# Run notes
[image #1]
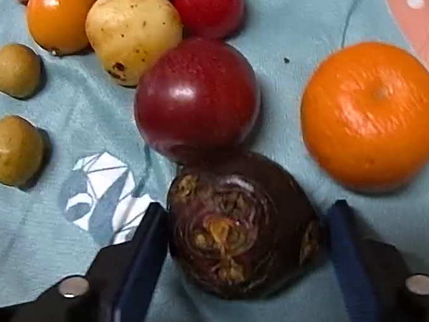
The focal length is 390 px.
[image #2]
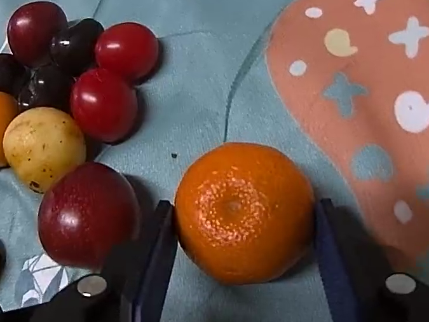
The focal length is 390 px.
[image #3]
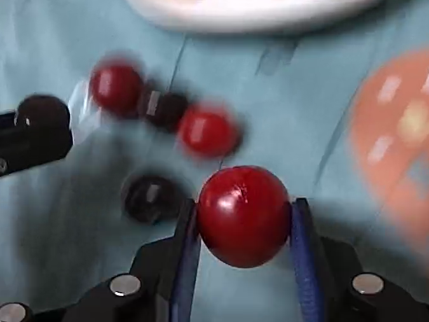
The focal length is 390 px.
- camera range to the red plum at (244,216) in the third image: 11 cm
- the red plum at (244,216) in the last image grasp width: 3 cm
